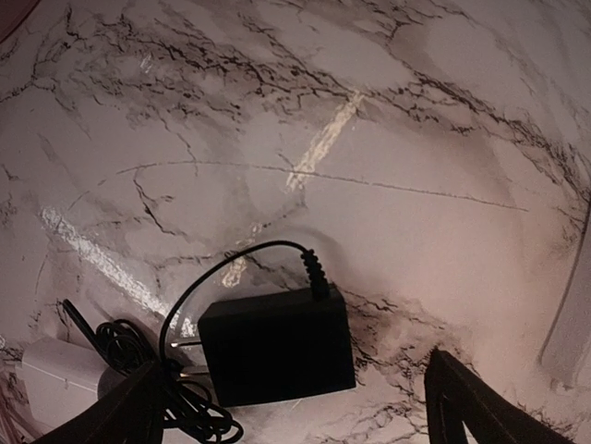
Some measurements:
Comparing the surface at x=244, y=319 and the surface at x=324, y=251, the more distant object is the surface at x=324, y=251.
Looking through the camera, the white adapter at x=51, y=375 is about 94 millimetres away.
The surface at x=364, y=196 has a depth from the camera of 121 millimetres.
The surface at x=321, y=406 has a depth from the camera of 122 millimetres.
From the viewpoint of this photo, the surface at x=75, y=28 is 118 millimetres away.
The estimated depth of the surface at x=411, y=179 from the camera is 121 millimetres.
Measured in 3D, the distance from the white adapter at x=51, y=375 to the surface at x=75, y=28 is 163 millimetres.
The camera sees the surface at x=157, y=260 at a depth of 120 millimetres.
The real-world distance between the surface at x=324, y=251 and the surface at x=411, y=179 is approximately 45 millimetres.
